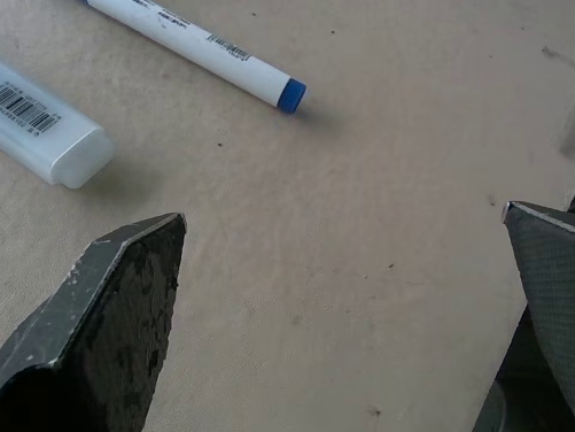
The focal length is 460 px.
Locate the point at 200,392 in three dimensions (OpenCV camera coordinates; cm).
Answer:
(-2.7, 5.4, 14.1)

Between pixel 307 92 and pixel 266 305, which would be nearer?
pixel 266 305

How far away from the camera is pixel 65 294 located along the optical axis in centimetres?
6.6

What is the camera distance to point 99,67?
0.18 m

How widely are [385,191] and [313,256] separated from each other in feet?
0.14

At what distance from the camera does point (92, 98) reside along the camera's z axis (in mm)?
173

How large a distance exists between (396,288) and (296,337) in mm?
43

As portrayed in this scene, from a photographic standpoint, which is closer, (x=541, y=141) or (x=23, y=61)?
(x=23, y=61)

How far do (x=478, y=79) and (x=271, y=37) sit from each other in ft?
0.34

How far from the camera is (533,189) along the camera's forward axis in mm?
196

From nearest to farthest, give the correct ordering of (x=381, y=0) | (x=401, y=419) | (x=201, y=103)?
(x=401, y=419) → (x=201, y=103) → (x=381, y=0)

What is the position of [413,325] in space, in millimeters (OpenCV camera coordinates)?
(46, 40, 164)

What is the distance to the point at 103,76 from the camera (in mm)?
177

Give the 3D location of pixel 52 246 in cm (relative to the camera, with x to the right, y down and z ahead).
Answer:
(-7.6, 1.0, 14.9)

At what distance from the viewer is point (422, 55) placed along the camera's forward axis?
0.21 meters

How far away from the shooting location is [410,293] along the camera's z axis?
16.9 centimetres

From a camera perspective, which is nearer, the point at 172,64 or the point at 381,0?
the point at 172,64

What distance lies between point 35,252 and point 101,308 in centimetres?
10.0

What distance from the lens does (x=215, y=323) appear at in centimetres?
15.0

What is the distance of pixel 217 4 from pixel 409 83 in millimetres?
94

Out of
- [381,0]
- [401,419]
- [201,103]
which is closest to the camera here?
[401,419]

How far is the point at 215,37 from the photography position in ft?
0.58
